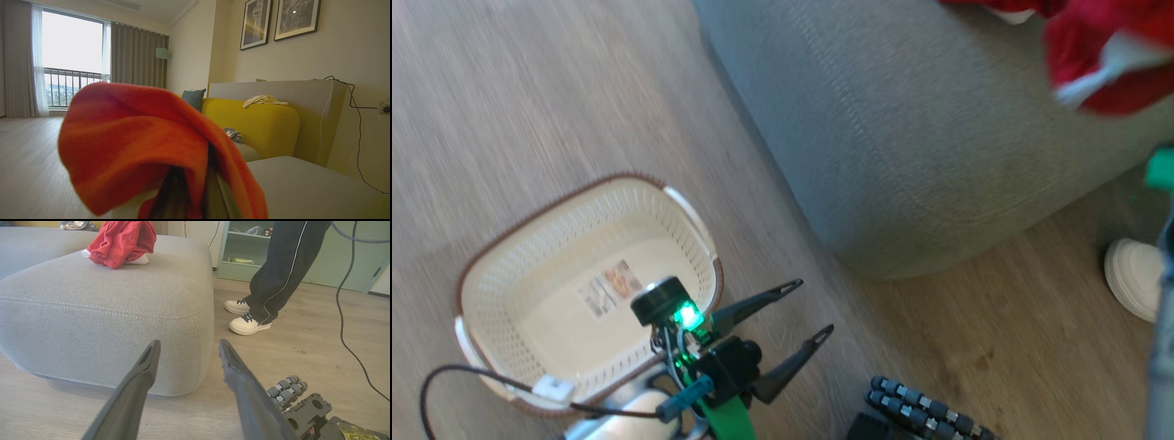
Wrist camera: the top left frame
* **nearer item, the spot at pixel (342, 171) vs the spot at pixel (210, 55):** spot at pixel (342, 171)
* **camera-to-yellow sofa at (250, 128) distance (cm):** 112.2
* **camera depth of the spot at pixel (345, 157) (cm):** 102.0
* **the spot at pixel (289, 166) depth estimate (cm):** 79.7
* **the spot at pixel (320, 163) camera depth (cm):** 99.8
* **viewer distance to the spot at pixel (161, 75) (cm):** 362.7
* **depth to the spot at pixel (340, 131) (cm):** 104.6
